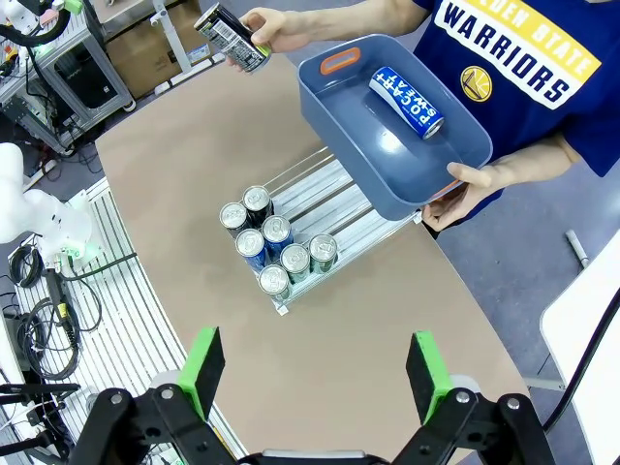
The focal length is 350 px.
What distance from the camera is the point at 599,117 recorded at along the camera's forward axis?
1.209ft

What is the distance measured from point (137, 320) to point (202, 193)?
39.2 centimetres

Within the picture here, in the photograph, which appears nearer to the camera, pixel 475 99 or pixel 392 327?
pixel 475 99

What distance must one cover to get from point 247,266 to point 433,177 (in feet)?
1.40

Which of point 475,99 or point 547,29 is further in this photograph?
point 475,99

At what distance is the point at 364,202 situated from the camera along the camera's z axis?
77.6 cm

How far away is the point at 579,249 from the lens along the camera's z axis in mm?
1611

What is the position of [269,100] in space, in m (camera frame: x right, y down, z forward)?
(-0.103, -0.369, 0.861)

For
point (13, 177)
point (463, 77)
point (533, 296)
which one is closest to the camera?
point (463, 77)

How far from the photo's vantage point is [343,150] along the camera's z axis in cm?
49.8

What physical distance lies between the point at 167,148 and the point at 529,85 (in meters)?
0.81

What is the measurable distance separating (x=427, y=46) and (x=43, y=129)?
2.00 meters

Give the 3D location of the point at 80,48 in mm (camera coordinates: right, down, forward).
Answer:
(-1487, -1254, 1677)

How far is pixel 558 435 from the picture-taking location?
1339mm

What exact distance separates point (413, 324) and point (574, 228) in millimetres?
1727

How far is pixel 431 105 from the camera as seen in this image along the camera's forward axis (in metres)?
0.50

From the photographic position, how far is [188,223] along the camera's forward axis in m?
0.78

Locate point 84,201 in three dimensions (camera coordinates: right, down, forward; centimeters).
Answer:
(-69.8, -12.6, 92.8)

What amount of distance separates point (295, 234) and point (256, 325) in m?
0.21

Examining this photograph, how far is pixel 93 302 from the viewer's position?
85.9 centimetres

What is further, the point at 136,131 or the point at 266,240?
the point at 136,131

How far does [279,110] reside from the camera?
33.53 inches

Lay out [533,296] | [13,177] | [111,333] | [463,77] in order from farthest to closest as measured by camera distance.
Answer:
[533,296] > [111,333] > [13,177] > [463,77]
